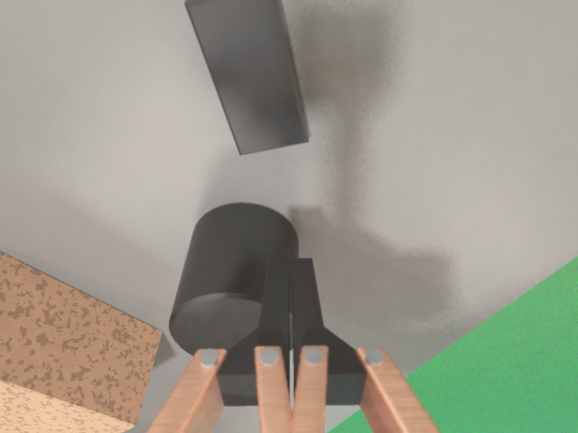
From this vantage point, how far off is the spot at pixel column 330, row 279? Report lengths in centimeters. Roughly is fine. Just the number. 22
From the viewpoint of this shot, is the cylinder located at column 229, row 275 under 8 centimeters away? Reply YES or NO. NO
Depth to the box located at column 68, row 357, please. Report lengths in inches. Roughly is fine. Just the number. 8
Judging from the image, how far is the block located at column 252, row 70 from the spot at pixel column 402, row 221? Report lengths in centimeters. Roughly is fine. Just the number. 10
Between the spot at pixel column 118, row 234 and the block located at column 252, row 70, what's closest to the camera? block located at column 252, row 70
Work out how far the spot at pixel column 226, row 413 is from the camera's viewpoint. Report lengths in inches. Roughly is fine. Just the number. 13
